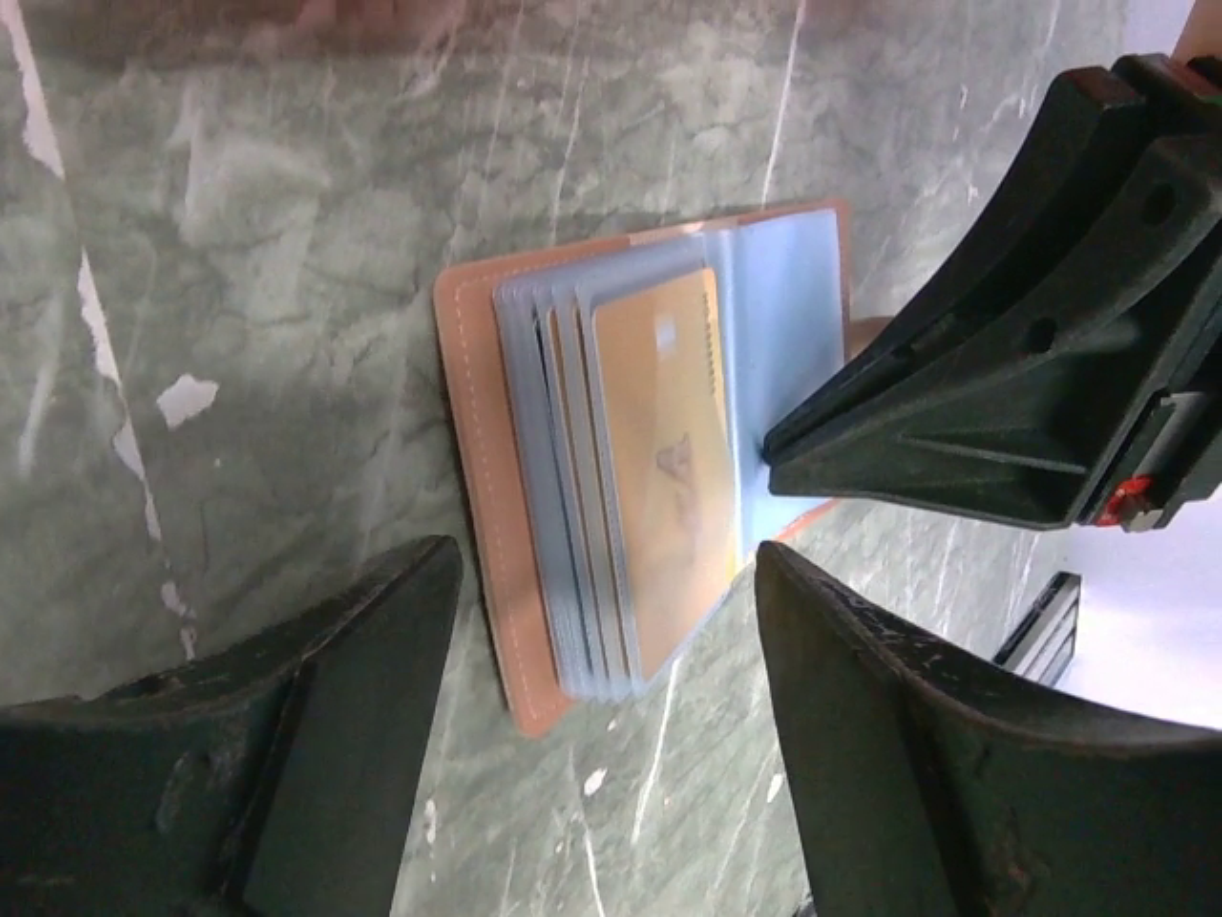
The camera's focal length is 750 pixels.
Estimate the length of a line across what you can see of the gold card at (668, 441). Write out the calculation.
Actual size ≈ 8.3 cm
Endpoints: (653, 288), (687, 632)
Apparent size = √((687 - 653)² + (632 - 288)²) = 346 px
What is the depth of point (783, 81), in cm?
21.4
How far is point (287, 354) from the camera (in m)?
0.124
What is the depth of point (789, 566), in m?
0.133
